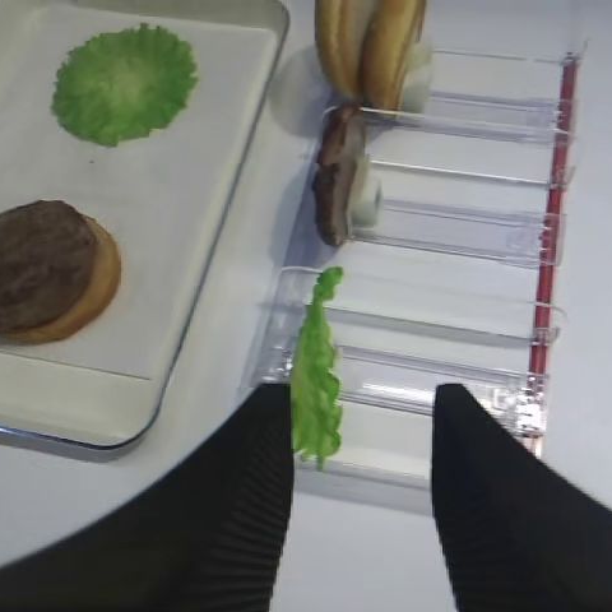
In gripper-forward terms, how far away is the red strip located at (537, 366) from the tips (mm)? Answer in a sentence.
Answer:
The along-axis distance from the fingertips to the red strip located at (537, 366) works out to 248 mm.
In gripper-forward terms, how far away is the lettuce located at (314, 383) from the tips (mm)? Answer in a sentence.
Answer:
The along-axis distance from the fingertips to the lettuce located at (314, 383) works out to 177 mm.
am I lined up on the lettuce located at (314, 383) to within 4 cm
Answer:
No
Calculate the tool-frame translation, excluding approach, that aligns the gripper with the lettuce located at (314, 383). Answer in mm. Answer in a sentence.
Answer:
In the gripper frame, pointing the fingers straight at the lettuce located at (314, 383) calls for a shift of 26 mm left and 97 mm down.
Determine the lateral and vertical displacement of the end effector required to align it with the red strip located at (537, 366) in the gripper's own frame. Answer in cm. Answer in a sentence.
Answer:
The alignment correction needed for the red strip located at (537, 366) in gripper coordinates is 11.1 cm right and 12.7 cm down.
